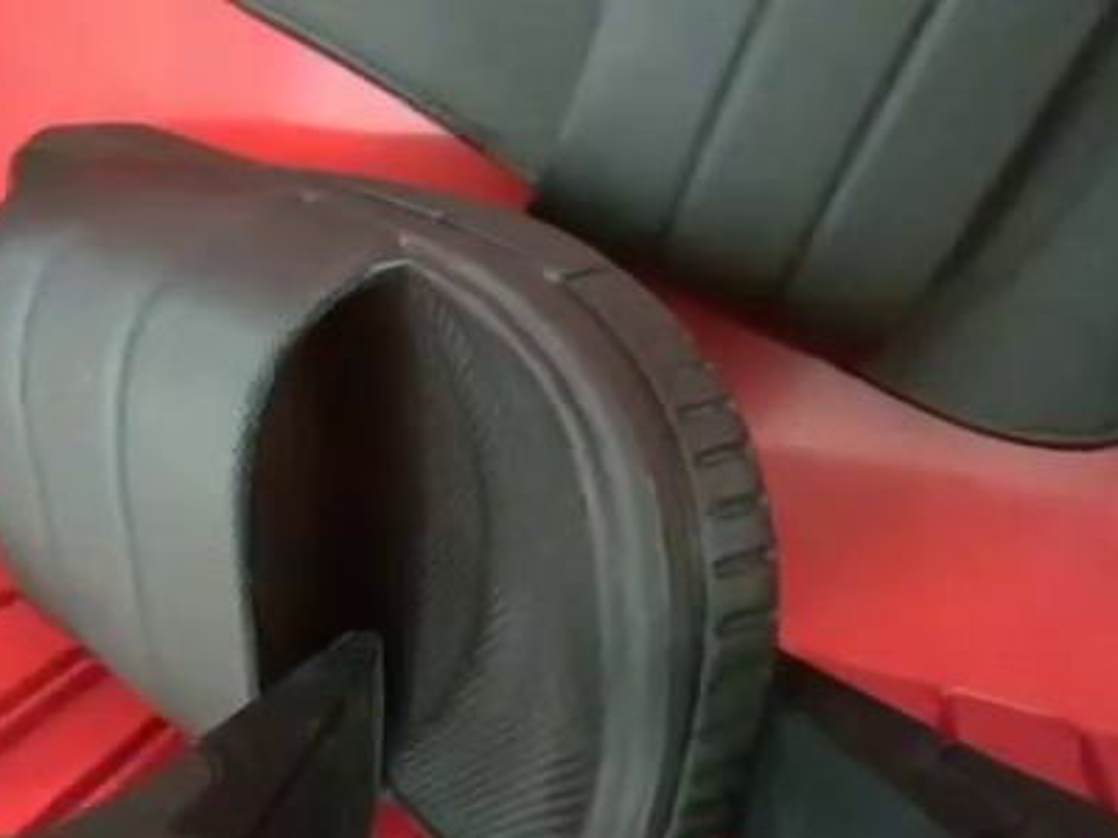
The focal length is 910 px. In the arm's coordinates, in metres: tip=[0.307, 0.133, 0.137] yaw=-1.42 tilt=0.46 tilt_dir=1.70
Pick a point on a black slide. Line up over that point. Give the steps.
Black slide: pixel (396, 533)
Where the gripper would land: (543, 671)
Error right in the picture ≈ -0.026 m
Error up in the picture ≈ 0.010 m
Picture right, in the arm's axes = (cos(yaw), sin(yaw)) = (cos(-1.42), sin(-1.42)) = (0.150, -0.989)
Picture up, in the arm's axes = (-sin(yaw), cos(yaw)) = (0.989, 0.150)
Move = error right · picture right + error up · picture up = -0.026 · (0.150, -0.989) + 0.010 · (0.989, 0.150) = (0.006, 0.027) m
Goal = tip + move = (0.307, 0.133) + (0.006, 0.027) = (0.313, 0.160) m
Length of the move = √(0.006² + 0.027²) = 0.028 m
Already lined up (within 0.02 m)? 0.028 ≥ 0.02, so no
